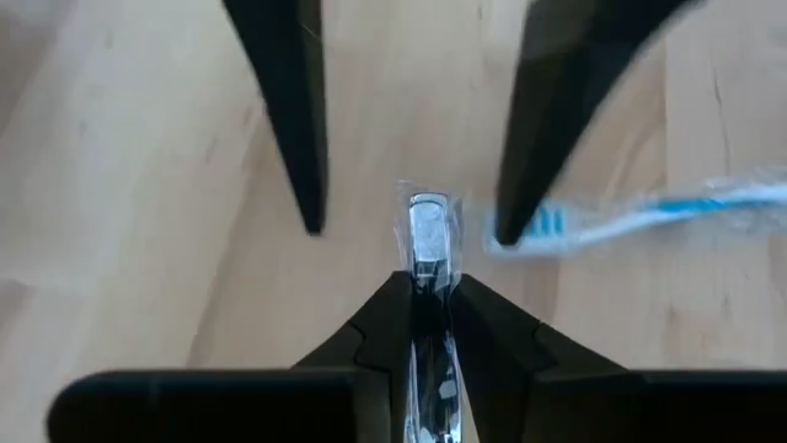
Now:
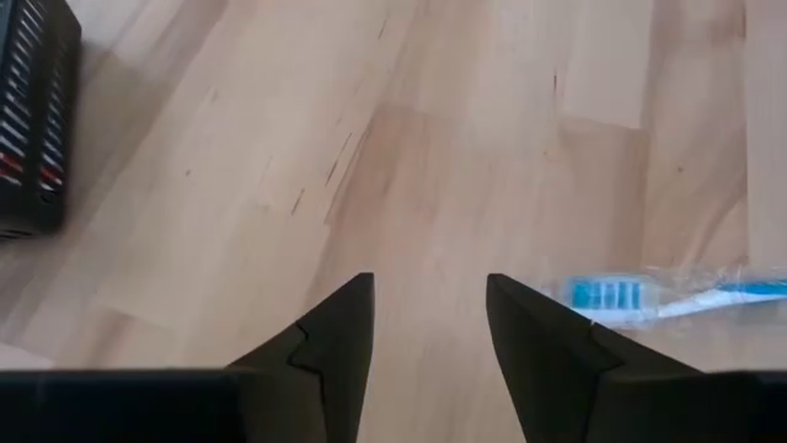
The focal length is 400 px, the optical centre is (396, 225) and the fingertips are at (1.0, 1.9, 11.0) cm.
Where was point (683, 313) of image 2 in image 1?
[604, 235]
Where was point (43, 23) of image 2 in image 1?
out of view
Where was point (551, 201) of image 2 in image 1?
[477, 132]
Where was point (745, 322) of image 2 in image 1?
[661, 240]
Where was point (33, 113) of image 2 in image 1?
out of view
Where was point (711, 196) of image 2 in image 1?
[633, 122]
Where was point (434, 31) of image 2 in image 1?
out of view
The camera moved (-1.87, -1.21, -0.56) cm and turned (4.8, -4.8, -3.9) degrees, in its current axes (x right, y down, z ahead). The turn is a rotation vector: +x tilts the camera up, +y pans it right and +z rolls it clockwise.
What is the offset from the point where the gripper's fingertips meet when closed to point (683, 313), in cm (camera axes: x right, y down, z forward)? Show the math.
In image 1: (604, 235)
Lens distortion: small
Without the rotation = (604, 235) rotated by (-4.8, 4.8, 3.9) degrees = (648, 286)
Parallax in x = 648 - 683 = -35 px
Pixels from centre = 648 - 396 = 252 px
Depth = (focal length * move right - pixels from centre * move ahead) / parallax = (400 * (-1.87) - 252 * (-0.56)) / (-35) = (-748 - (-141.12)) / (-35) = -606.88 / (-35) = 17.3 cm
Right of the camera ≈ 12.6 cm
Down from the camera ≈ 3.8 cm
From the fingertips = (right, down, depth) - fingertips = (12.6, 3.8, 17.3) - (1.0, 1.9, 11.0) = (11.6, 1.9, 6.3) cm
Between the fingers? no
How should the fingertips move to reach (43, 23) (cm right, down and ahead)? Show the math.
In image 1: out of view, so can't triangulate
Depth by eye ≈ 19.1 cm
Right of the camera ≈ -17.1 cm
Down from the camera ≈ -9.7 cm
From the fingertips = (right, down, depth) - fingertips = (-17.1, -9.7, 19.1) - (1.0, 1.9, 11.0) = (-18.1, -11.6, 8.1) cm
Between the fingers? no
